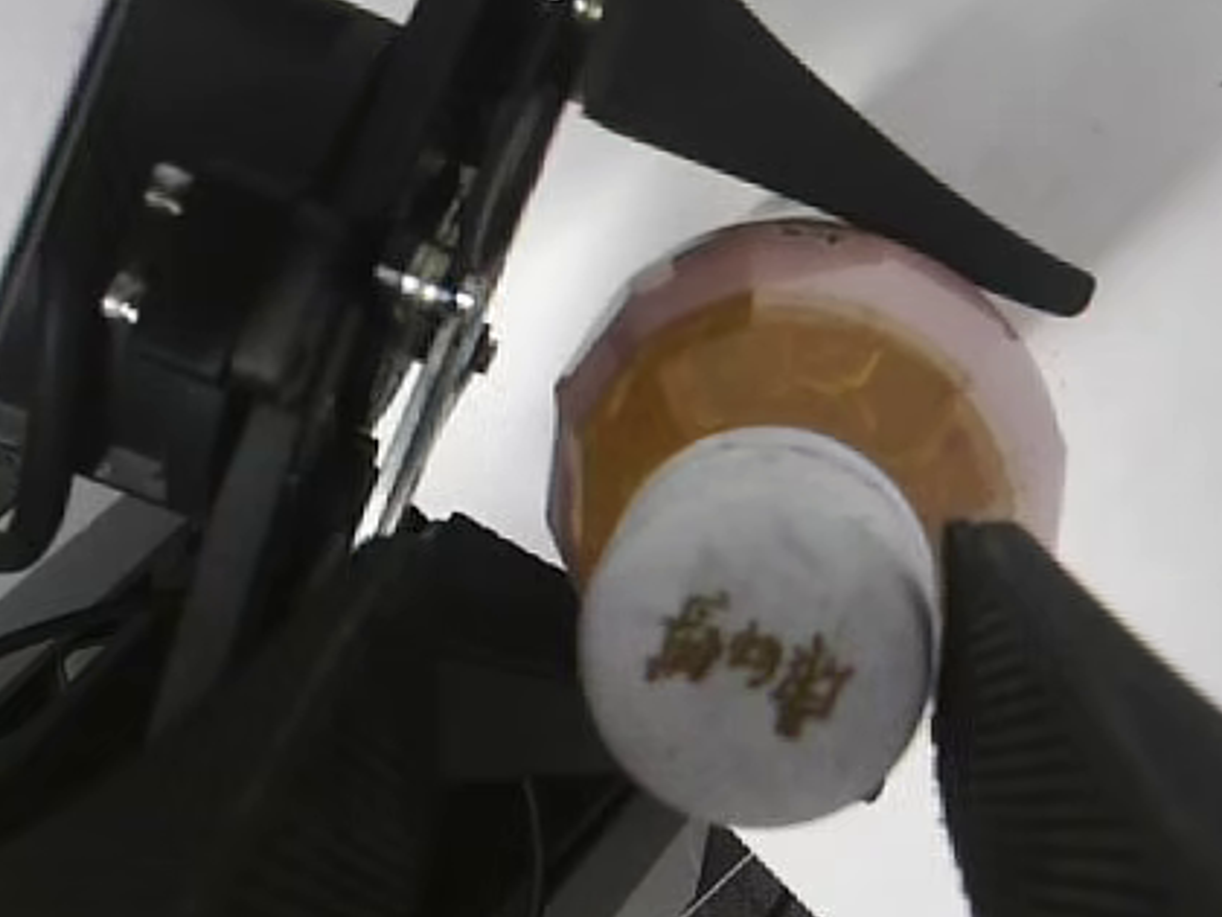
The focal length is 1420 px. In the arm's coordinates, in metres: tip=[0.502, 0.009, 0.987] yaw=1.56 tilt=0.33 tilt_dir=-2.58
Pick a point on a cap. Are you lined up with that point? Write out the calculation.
Cap: at (760, 621)
Spot straight below the gripper: (688, 638)
Offset right in the image ≈ 0.007 m
Offset up in the image ≈ 0.003 m
Image right, in the arm's axes = (cos(yaw), sin(yaw)) = (cos(1.56), sin(1.56)) = (0.011, 1.000)
Image up, in the arm's axes = (-sin(yaw), cos(yaw)) = (-1.000, 0.011)
Move = offset right · image right + offset up · image up = 0.007 · (0.011, 1.000) + 0.003 · (-1.000, 0.011) = (-0.003, 0.007) m
Target = tip + move = (0.502, 0.009) + (-0.003, 0.007) = (0.499, 0.016) m
Distance to move = √((-0.003)² + 0.007²) = 0.008 m
Lined up (within 0.02 m)? 0.008 < 0.02, so yes
